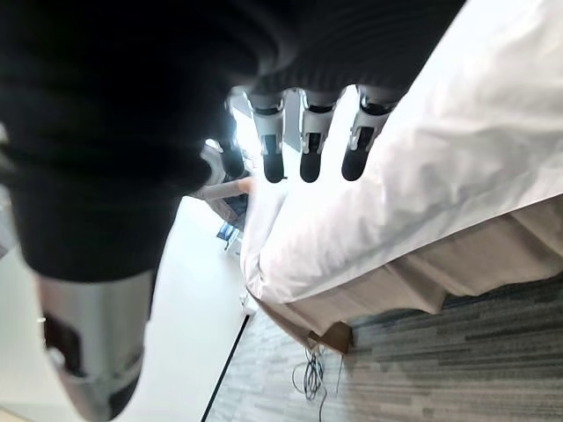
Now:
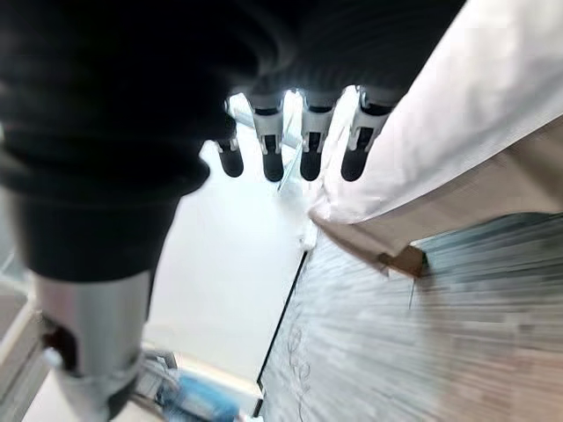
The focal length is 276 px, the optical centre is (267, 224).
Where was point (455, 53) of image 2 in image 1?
[347, 192]
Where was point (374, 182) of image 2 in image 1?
[298, 271]
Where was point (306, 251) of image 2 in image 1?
[248, 315]
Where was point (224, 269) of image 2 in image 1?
[157, 335]
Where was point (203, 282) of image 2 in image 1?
hidden
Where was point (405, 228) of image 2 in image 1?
[328, 310]
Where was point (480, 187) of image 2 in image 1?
[378, 286]
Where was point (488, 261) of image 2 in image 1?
[399, 343]
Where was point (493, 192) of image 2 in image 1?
[388, 291]
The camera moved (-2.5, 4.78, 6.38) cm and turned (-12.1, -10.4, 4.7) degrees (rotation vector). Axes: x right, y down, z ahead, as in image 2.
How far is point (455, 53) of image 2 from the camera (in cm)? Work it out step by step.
In image 1: (347, 192)
Lens distortion: small
Corrected for the turn = (347, 192) rotated by (12.1, 10.4, -4.7) degrees = (405, 116)
Shift in y = 116 - 53 = 63 px
Pixels from centre = 116 - 224 = -108 px
Depth = (focal length × move down - pixels from centre × move ahead) / shift = (276 × 4.78 - (-108) × 6.38) / 63 = (1319.28 - (-689.04)) / 63 = 2008.32 / 63 = 31.9 cm
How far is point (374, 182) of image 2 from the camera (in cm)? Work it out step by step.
In image 1: (298, 271)
Lens distortion: small
Corrected for the turn = (298, 271) rotated by (12.1, 10.4, -4.7) degrees = (351, 208)
Shift in y = 208 - 182 = 26 px
Pixels from centre = 208 - 224 = -16 px
Depth = (focal length × move down - pixels from centre × move ahead) / shift = (276 × 4.78 - (-16) × 6.38) / 26 = (1319.28 - (-102.08)) / 26 = 1421.36 / 26 = 54.7 cm
